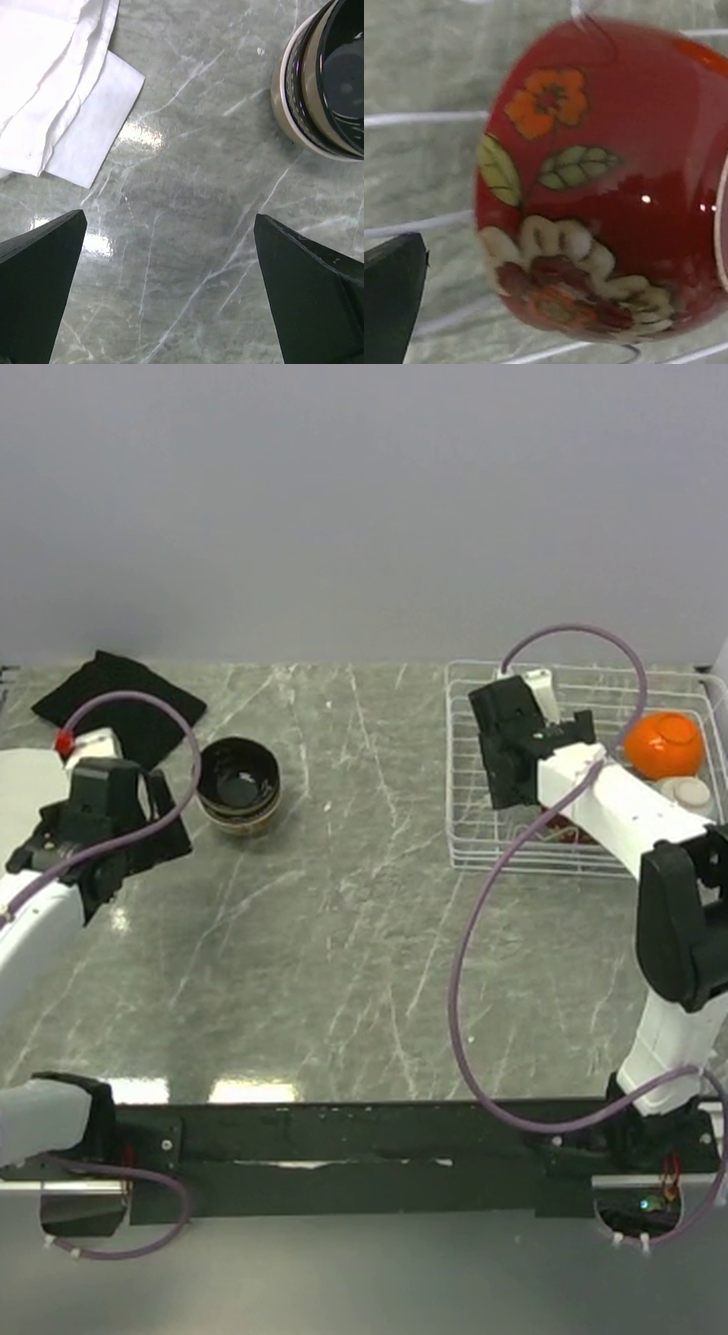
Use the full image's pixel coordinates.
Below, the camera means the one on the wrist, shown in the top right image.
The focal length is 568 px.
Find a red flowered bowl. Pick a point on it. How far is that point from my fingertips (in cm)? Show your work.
Where the fingertips would meet: pixel (582, 248), depth ≈ 14.9 cm
Red flowered bowl: pixel (620, 182), depth ≈ 15.0 cm
Ahead = object depth - fingertip depth = 15.0 - 14.9 = 0.1 cm
Right of the fingertips ≈ 1.0 cm
Down from the fingertips ≈ -1.7 cm
Total distance = √(ahead² + right² + down²) = √(0.1² + 1.0² + (-1.7)²) = 2.0 cm
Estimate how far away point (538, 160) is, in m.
0.155
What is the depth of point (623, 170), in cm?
15.0
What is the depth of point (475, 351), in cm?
25.5
